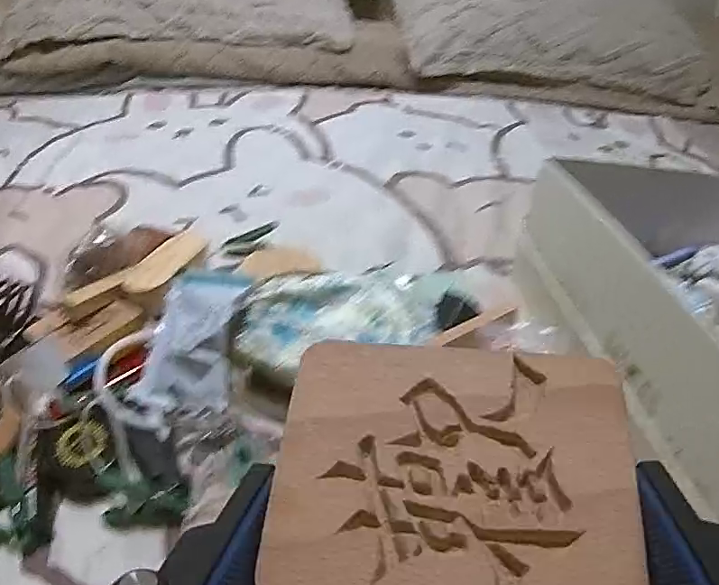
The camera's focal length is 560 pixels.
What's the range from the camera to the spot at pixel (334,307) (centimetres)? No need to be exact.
36 cm
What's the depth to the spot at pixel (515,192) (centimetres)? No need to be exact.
61 cm
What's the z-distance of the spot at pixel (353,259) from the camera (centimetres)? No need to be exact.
48 cm
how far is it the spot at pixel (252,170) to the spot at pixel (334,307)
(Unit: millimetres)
307 mm
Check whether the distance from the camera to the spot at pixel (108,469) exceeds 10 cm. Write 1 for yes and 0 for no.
1
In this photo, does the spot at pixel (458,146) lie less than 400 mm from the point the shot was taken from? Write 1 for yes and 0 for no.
0
